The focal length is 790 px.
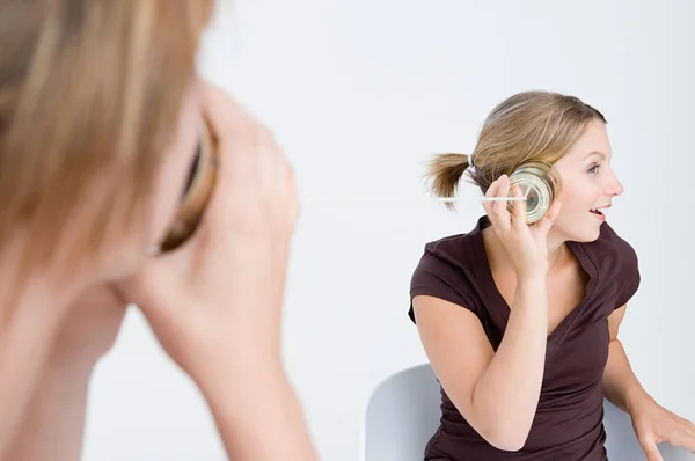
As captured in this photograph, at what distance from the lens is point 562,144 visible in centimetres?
129

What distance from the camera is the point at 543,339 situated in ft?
3.75

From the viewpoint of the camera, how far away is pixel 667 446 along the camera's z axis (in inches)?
52.2

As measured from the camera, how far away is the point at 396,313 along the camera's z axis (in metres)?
2.20

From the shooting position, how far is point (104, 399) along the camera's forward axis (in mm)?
2139

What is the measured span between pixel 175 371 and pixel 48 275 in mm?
1811

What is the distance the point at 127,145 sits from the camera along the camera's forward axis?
0.36m

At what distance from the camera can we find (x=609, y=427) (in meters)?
1.43

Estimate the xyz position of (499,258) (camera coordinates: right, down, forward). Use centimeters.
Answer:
(25, 5, 131)

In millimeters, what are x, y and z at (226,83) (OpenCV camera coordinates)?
(-325, -393, 2131)

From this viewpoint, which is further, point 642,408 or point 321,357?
point 321,357

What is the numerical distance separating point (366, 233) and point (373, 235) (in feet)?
0.07

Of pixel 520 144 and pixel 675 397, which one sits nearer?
pixel 520 144

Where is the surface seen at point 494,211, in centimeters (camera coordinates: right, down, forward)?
(21, -3, 116)

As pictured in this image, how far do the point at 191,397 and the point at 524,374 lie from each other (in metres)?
1.25

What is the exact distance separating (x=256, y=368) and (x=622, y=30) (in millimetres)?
2003

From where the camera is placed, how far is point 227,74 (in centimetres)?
214

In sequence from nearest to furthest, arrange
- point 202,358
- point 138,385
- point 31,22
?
point 31,22 → point 202,358 → point 138,385

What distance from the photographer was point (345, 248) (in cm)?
226

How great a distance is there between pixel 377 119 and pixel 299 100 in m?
0.22

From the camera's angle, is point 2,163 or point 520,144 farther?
point 520,144

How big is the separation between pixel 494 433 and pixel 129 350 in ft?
4.35

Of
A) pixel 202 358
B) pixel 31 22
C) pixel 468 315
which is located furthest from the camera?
pixel 468 315
